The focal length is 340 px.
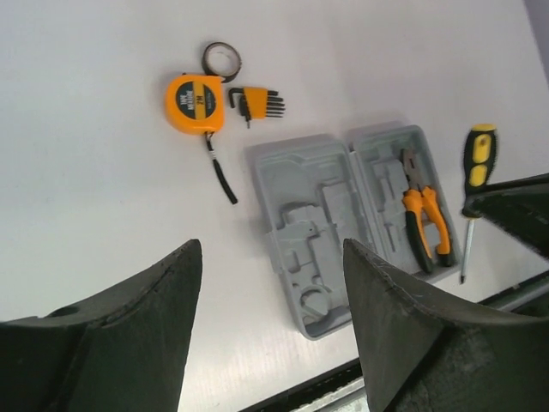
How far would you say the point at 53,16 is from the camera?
12.32 inches

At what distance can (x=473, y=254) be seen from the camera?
0.477 meters

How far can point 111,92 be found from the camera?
1.060 ft

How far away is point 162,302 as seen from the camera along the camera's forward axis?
0.317 ft

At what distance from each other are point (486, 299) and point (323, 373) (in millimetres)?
279

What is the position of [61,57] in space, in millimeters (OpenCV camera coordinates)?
(-203, -141, 311)

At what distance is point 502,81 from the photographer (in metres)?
0.566

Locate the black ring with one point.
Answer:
(220,59)

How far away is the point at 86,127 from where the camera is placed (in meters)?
0.310

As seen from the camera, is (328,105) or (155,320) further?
(328,105)

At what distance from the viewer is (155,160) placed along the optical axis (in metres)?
0.330

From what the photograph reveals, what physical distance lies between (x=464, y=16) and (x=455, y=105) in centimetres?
17.2

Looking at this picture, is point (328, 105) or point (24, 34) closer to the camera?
point (24, 34)

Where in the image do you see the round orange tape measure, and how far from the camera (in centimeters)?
(195, 104), 33.3 centimeters

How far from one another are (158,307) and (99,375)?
30 mm

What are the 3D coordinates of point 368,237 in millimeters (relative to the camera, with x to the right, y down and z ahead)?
(107, 36, 391)

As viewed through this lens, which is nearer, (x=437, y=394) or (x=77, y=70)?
(x=437, y=394)

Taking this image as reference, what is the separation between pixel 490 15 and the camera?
0.582 metres

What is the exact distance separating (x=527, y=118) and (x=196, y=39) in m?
0.569
